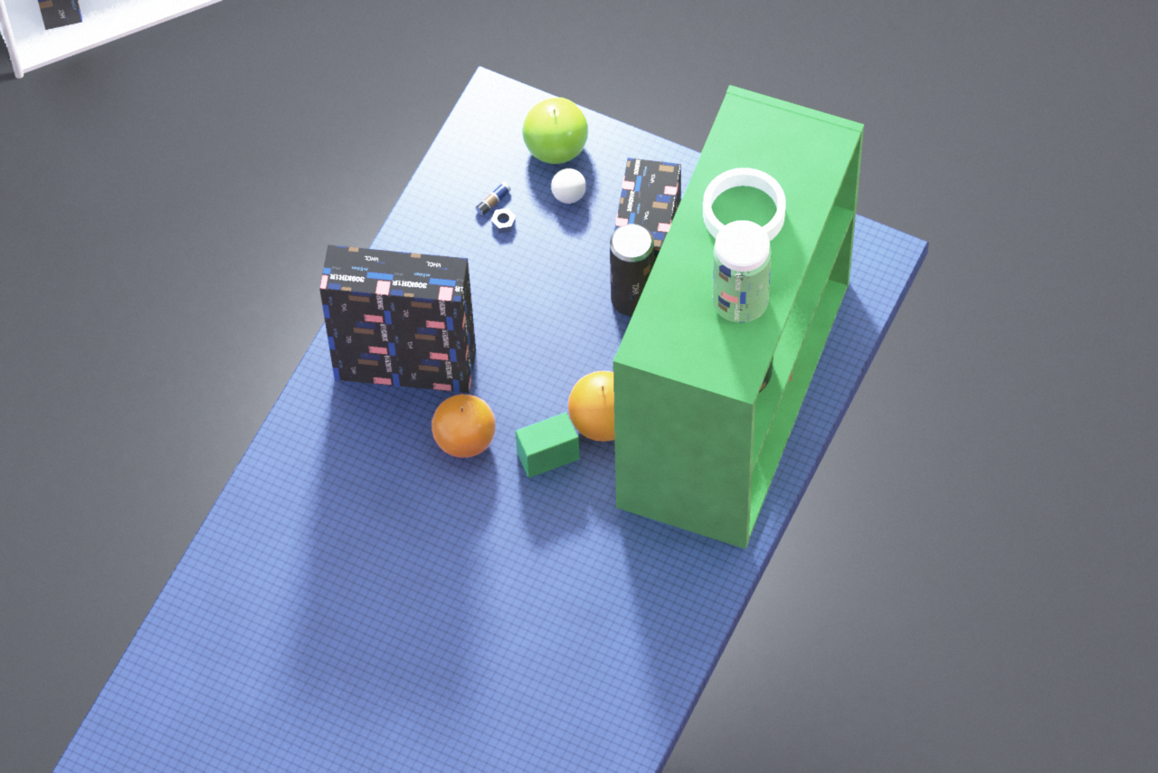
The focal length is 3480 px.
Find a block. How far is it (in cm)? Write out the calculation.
Pixel: (547, 444)
Edge pixels: (518, 455), (576, 434)
Size in the image = √((576 - 518)² + (455 - 434)²) = 62 px
Physical size ≈ 7.2 cm
Distance from the camera = focal length · physical size / size in the image = 3480 · 7.2 / 62 = 404.1 cm
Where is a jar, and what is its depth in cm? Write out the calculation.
Pixel: (741, 271)
Edge pixels: (713, 271), (769, 272)
Size in the image = √((769 - 713)² + (272 - 271)²) = 56 px
Physical size ≈ 6.0 cm
Distance from the camera = focal length · physical size / size in the image = 3480 · 6.0 / 56 = 372.9 cm
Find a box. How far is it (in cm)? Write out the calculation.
Pixel: (399, 318)
Edge pixels: (323, 311), (473, 326)
Size in the image = √((473 - 323)² + (326 - 311)²) = 151 px
Physical size ≈ 17.7 cm
Distance from the camera = focal length · physical size / size in the image = 3480 · 17.7 / 151 = 407.9 cm
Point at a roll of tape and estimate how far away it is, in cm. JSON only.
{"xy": [748, 180], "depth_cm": 390.6}
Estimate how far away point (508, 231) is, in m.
4.296
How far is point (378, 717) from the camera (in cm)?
397.6
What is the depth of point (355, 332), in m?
4.092
